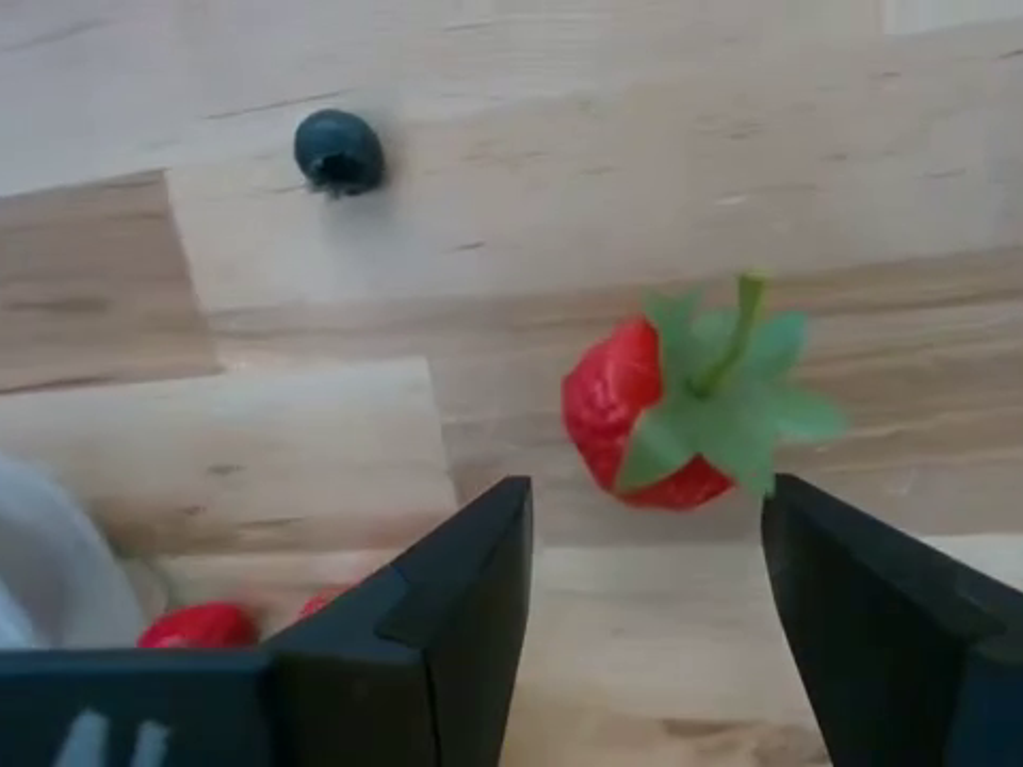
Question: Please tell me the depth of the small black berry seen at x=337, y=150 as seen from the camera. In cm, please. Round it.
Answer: 12 cm

